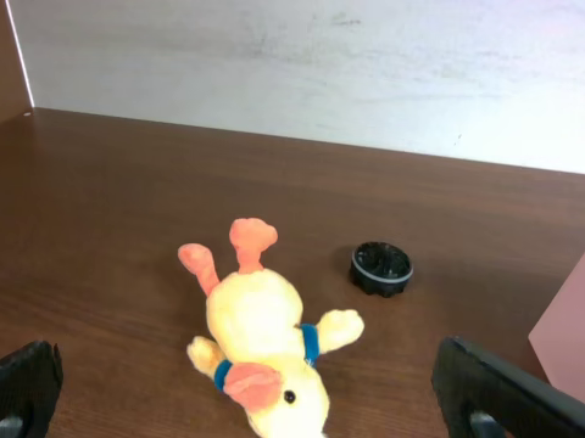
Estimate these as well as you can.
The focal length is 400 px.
<question>What gripper opening do I need for the small black round cap?</question>
<answer>5.1 centimetres</answer>
<question>Of the two, the small black round cap and the yellow plush duck, which is closest to the camera?</question>
<answer>the yellow plush duck</answer>
